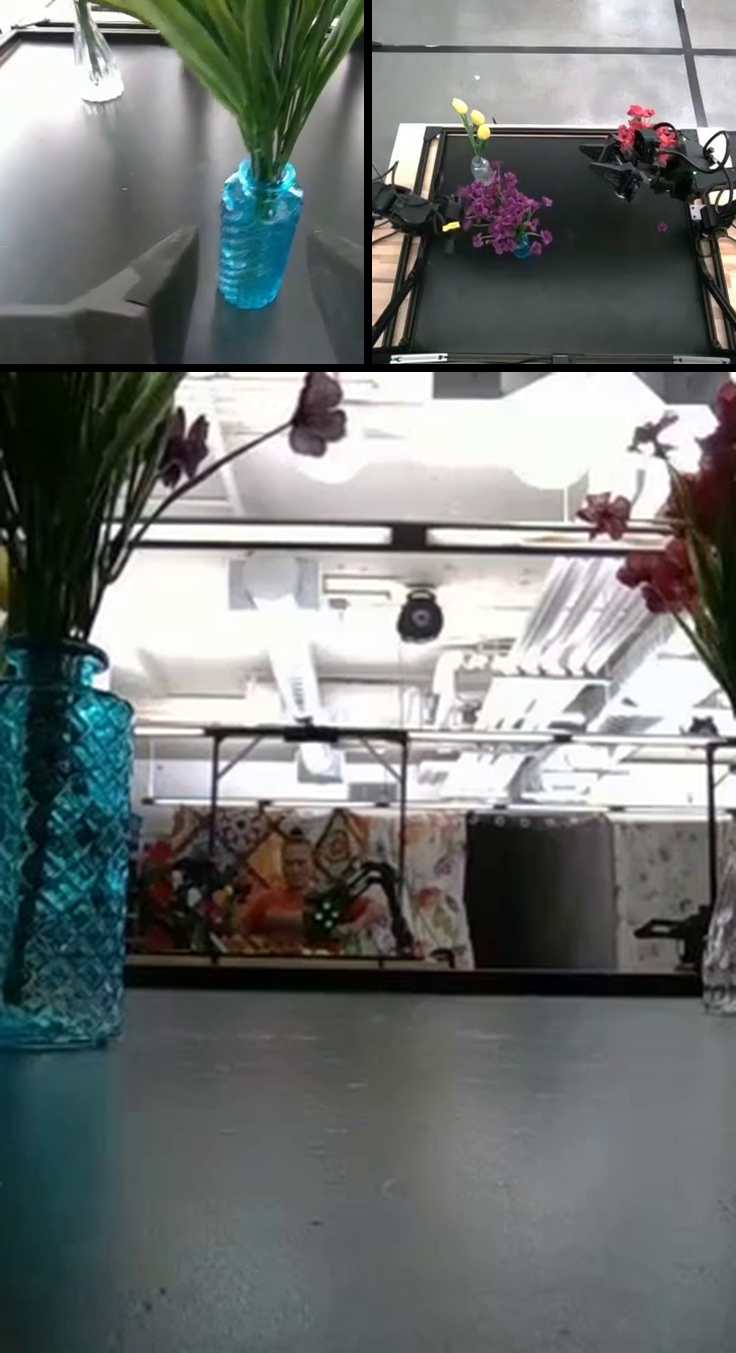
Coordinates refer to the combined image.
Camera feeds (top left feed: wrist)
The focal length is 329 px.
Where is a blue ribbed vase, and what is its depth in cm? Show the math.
Location: (261, 243)
Edges: (220, 230), (292, 238)
Size in the image = sqrt((292 - 220)**2 + (238 - 230)**2) = 72 px
Actual size ~ 4.8 cm
Depth = focal length * actual size / size in the image = 329 * 4.8 / 72 = 21.9 cm
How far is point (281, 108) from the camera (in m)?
0.15
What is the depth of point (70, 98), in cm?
51.0
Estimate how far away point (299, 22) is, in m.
0.12
